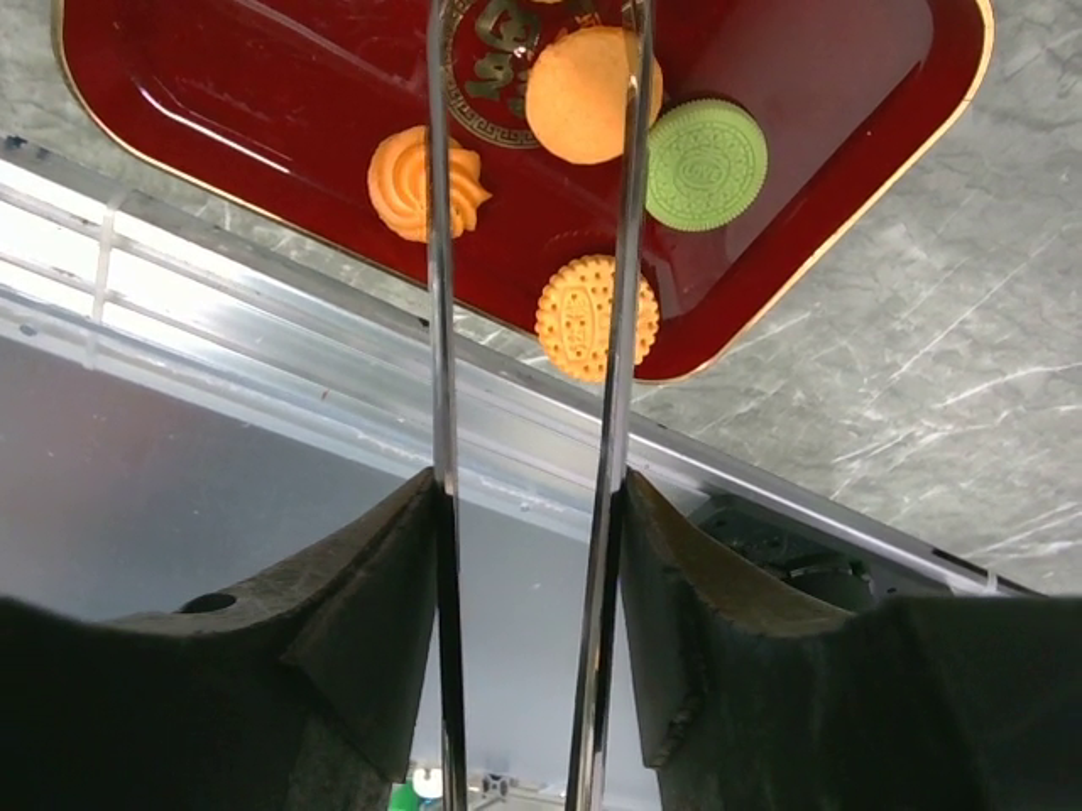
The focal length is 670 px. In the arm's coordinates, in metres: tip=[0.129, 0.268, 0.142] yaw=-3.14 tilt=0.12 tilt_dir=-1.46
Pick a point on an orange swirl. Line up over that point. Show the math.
Orange swirl: at (396, 169)
Going straight down, the gripper lands at: (547, 212)
Gap right in the picture ≈ -0.049 m
Gap up in the picture ≈ 0.021 m
Picture right, in the arm's axes = (cos(yaw), sin(yaw)) = (cos(-3.14), sin(-3.14)) = (-1.000, -0.002)
Picture up, in the arm's axes = (-sin(yaw), cos(yaw)) = (0.002, -1.000)
Move = gap right × picture right + gap up × picture up = -0.049 × (-1.000, -0.002) + 0.021 × (0.002, -1.000) = (0.049, -0.021) m
Target = tip + move = (0.129, 0.268) + (0.049, -0.021) = (0.178, 0.247) m
Distance to move = √(0.049² + (-0.021)²) = 0.053 m
Lined up to begin with (within 0.02 m)? 0.053 ≥ 0.02, so no
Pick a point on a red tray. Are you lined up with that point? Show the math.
Red tray: at (264, 100)
Going straight down, the gripper lands at: (547, 212)
Gap right in the picture ≈ -0.092 m
Gap up in the picture ≈ 0.041 m
Picture right, in the arm's axes = (cos(yaw), sin(yaw)) = (cos(-3.14), sin(-3.14)) = (-1.000, -0.002)
Picture up, in the arm's axes = (-sin(yaw), cos(yaw)) = (0.002, -1.000)
Move = gap right × picture right + gap up × picture up = -0.092 × (-1.000, -0.002) + 0.041 × (0.002, -1.000) = (0.092, -0.041) m
Target = tip + move = (0.129, 0.268) + (0.092, -0.041) = (0.221, 0.227) m
Distance to move = √(0.092² + (-0.041)²) = 0.101 m
Lined up (within 0.02 m)? 0.101 ≥ 0.02, so no
